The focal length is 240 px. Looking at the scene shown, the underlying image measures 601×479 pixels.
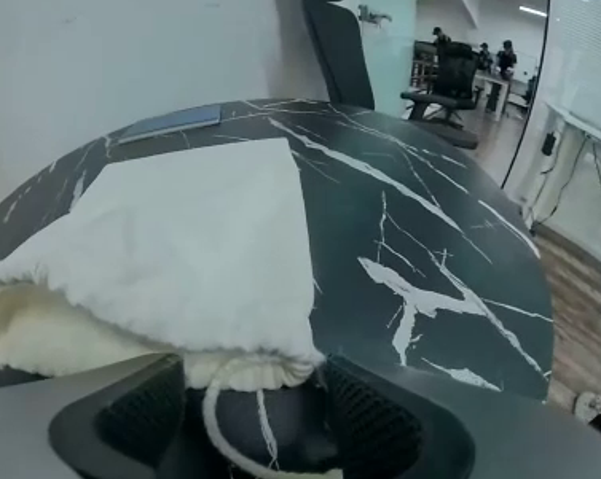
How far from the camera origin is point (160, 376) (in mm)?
65

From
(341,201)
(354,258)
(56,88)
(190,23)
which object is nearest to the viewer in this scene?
(354,258)

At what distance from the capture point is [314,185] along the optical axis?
240 mm

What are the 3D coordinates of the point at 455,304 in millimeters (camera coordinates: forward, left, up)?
(142, -99, -41)

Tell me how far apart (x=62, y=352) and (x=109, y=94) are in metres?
0.626

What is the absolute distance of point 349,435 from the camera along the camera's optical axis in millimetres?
71

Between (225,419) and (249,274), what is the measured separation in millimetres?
73

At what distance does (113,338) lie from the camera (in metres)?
0.097

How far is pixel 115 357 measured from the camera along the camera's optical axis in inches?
3.64

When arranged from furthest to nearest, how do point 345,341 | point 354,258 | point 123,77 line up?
1. point 123,77
2. point 354,258
3. point 345,341

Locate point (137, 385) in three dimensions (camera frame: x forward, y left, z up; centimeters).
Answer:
(5.3, 4.5, -4.3)

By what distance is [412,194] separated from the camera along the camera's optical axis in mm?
232

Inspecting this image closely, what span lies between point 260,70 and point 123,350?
3.024 ft

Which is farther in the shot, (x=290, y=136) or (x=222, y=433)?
(x=290, y=136)

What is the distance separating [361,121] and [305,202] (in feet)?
0.904

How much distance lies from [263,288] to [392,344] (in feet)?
0.251

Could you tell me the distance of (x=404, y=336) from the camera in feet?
0.418

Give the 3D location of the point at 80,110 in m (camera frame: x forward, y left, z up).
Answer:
(0.372, 0.500, 0.312)

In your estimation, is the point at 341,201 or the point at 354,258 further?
the point at 341,201

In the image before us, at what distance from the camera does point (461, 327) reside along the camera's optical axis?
13.1cm

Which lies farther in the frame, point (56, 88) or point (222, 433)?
point (56, 88)

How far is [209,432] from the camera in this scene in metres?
0.086

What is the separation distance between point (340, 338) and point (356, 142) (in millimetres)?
284
